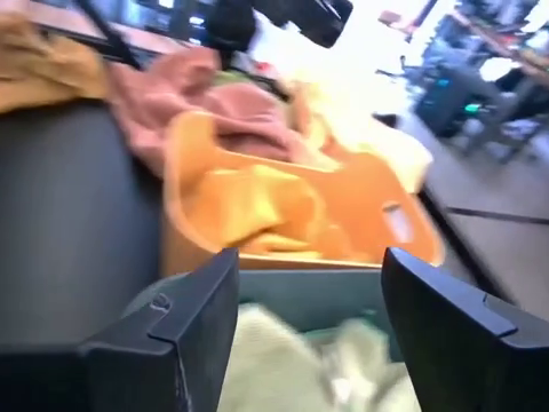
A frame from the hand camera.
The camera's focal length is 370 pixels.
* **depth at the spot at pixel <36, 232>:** 36.2 cm
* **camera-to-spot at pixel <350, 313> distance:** 35.1 cm
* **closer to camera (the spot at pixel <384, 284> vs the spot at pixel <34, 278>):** the spot at pixel <384, 284>
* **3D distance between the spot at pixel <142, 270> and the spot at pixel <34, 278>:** 9.0 cm
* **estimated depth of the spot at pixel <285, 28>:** 40.6 cm
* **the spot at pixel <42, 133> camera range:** 45.6 cm
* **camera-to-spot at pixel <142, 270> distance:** 37.5 cm
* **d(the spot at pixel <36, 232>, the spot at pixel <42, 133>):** 15.7 cm
